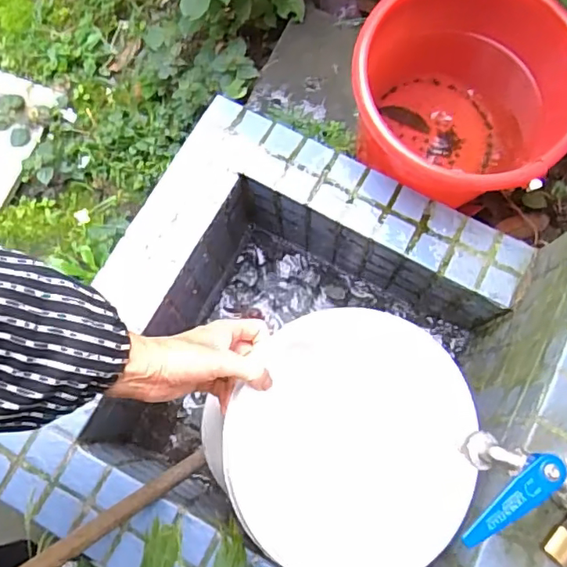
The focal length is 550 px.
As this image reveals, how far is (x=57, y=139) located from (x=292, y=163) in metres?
0.600

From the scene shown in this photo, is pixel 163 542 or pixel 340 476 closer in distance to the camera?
pixel 340 476

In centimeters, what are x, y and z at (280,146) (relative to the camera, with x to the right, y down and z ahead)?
(-0.4, -19.4, 77.5)

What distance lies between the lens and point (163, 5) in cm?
117.3

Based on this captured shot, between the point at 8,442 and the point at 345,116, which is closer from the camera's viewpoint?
the point at 8,442

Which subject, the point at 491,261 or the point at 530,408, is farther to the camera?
the point at 491,261

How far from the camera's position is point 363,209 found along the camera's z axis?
75.3 centimetres

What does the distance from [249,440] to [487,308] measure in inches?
16.97

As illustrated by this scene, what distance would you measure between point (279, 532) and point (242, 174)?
18.51 inches

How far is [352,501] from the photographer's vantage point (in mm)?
501

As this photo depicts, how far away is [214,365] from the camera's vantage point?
1.445ft

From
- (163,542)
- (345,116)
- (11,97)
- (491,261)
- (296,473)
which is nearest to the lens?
(296,473)

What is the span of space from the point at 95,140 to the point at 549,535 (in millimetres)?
994

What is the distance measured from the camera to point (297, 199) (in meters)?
0.761

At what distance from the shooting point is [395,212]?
0.751 metres

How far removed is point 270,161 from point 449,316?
1.291ft

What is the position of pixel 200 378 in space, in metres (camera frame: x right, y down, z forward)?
(-0.066, 0.076, 0.446)

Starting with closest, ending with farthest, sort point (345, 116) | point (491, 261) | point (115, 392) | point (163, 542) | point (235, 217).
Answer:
point (115, 392) → point (163, 542) → point (491, 261) → point (235, 217) → point (345, 116)

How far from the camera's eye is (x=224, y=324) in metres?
0.487

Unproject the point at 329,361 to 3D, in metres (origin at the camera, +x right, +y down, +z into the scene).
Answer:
(0.044, 0.074, 0.524)

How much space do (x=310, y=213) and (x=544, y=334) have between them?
0.347 metres

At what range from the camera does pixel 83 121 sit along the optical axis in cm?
112.5

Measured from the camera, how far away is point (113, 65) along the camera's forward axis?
1149 millimetres
